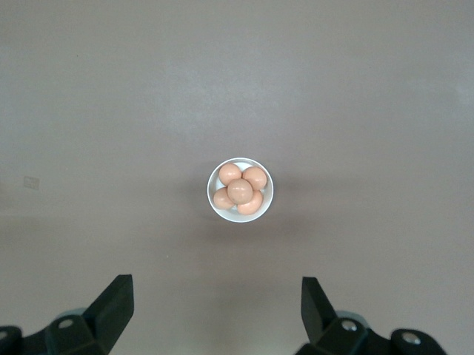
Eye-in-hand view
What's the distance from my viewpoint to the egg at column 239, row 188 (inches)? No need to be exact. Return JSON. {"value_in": 19}
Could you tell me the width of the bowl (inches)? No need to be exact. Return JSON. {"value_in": 5}
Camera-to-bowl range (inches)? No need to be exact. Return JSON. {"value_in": 21}
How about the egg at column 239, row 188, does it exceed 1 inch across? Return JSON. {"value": true}
